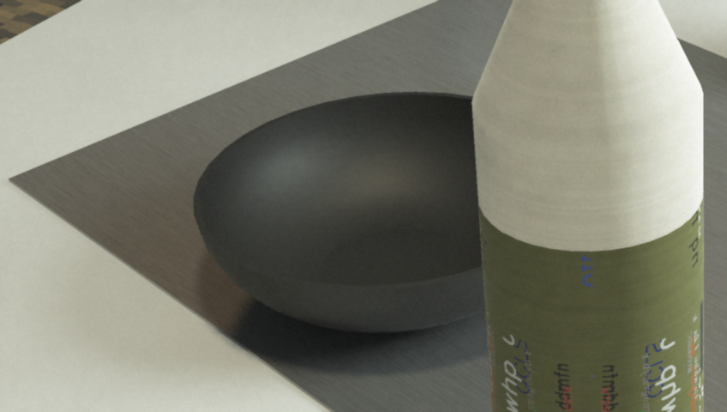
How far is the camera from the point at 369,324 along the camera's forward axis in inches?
33.57

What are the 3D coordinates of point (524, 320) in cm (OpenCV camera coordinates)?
(5.4, 3.8, 68.1)

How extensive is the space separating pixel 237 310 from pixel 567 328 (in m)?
0.28

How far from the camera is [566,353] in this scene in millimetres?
679

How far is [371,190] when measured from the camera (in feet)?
3.21

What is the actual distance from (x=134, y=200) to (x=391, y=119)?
0.14m

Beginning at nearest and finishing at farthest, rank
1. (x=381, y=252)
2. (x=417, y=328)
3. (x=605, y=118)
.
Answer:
(x=605, y=118), (x=417, y=328), (x=381, y=252)

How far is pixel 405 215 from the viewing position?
969mm

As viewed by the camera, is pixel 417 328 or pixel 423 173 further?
pixel 423 173

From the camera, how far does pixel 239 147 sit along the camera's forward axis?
3.124 ft

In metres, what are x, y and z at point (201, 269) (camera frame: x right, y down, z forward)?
(-0.076, 0.030, 0.952)

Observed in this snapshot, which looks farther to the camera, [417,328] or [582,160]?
[417,328]

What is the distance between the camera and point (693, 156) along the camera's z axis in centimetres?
66.0

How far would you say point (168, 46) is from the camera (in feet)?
3.83

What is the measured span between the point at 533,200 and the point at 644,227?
1.45 inches

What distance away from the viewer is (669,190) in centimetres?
65.4

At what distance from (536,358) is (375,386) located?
0.600 feet
